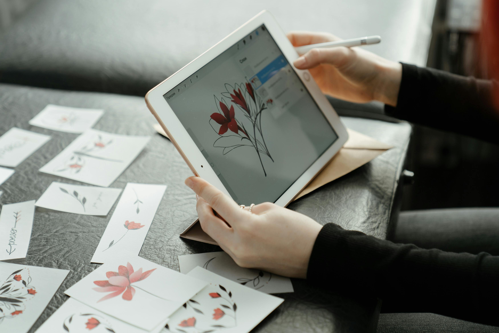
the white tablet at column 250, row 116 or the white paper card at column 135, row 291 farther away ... the white tablet
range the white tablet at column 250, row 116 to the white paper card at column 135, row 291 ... 22.9 cm
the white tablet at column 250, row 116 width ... 17.8 cm
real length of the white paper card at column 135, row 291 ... 13.0 cm
